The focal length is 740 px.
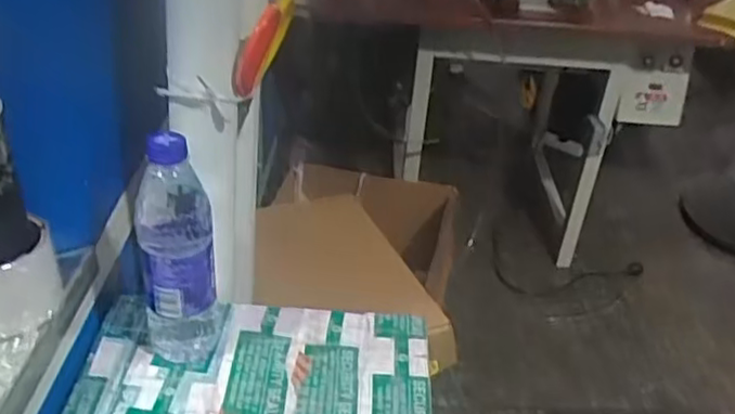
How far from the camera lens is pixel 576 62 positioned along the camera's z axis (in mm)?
1731

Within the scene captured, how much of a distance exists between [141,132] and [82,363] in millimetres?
220

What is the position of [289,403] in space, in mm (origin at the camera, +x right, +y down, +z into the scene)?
(-69, 175, 662)

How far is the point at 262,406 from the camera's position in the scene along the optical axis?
2.164 feet

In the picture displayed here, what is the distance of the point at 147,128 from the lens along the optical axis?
2.306 feet

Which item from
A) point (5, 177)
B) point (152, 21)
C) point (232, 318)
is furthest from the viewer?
point (232, 318)

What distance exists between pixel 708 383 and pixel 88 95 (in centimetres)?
150.1

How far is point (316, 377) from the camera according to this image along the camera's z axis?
694 millimetres

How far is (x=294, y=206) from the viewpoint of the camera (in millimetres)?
1223

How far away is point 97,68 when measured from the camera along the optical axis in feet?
2.226

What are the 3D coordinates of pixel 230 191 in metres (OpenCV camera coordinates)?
(-0.144, -0.016, 0.779)

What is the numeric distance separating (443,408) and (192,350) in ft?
3.230

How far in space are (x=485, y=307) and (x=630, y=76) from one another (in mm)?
646

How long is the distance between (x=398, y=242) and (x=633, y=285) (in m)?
0.799

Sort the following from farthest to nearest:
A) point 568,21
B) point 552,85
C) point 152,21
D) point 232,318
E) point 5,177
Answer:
point 552,85 → point 568,21 → point 232,318 → point 152,21 → point 5,177

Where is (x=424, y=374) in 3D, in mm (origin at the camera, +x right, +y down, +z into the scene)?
(54, 159, 706)

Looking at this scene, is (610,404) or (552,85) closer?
(610,404)

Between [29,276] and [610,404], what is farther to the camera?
[610,404]

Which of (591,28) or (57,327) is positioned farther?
(591,28)

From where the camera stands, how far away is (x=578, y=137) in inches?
99.22

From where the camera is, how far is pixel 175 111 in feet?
2.246

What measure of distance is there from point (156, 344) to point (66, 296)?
93 mm

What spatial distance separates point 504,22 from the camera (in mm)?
1616
